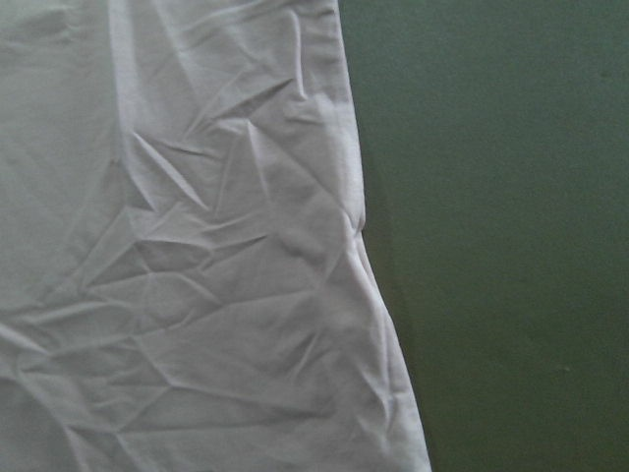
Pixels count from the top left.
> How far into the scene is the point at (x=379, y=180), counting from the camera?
Depth: 19.8 cm.
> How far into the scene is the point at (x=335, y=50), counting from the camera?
Depth: 20.2 cm.
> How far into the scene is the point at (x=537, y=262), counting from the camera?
Depth: 18.2 cm.
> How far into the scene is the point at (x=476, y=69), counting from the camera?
Depth: 20.2 cm.
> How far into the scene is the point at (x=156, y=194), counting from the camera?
Depth: 20.5 cm.
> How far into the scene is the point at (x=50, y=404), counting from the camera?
Depth: 18.7 cm.
